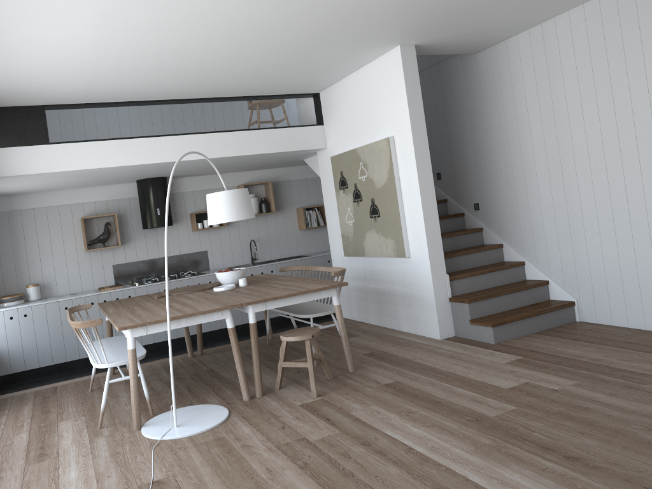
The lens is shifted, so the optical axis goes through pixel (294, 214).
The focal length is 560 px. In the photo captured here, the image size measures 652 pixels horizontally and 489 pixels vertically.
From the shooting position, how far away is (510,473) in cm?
268

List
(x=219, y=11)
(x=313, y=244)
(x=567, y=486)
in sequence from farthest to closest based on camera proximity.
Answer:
(x=313, y=244) > (x=219, y=11) > (x=567, y=486)

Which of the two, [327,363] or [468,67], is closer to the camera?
[327,363]

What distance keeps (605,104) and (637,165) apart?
23.2 inches

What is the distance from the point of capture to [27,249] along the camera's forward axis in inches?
289

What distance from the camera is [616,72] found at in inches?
185

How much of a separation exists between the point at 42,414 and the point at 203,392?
1361 mm

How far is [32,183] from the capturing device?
254 inches

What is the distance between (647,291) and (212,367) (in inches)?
155

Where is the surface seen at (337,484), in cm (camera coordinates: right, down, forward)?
(22, 135, 280)

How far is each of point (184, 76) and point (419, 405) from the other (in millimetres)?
3631

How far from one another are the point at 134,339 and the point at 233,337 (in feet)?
2.46

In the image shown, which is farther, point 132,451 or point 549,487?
point 132,451

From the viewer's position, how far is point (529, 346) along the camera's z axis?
475cm

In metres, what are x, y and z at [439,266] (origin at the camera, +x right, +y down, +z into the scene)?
(1.40, 0.50, 5.41)

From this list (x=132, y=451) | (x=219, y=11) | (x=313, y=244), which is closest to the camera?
(x=132, y=451)

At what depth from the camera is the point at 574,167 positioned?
5188 mm

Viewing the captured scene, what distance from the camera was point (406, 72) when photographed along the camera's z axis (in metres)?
5.39

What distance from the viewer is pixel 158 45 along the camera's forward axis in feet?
14.6

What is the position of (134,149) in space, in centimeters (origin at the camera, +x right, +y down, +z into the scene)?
(-173, -70, 608)

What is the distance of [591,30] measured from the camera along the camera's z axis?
191 inches

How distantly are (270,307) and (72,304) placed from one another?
141 inches

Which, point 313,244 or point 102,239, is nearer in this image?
point 102,239
